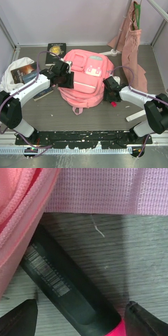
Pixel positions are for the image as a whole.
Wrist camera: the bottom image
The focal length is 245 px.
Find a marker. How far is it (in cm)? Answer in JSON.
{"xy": [73, 293], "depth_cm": 13.5}
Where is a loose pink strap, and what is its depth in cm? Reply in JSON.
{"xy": [163, 189], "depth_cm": 12.4}
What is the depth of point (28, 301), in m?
0.141
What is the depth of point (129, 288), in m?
0.150
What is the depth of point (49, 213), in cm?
13.1
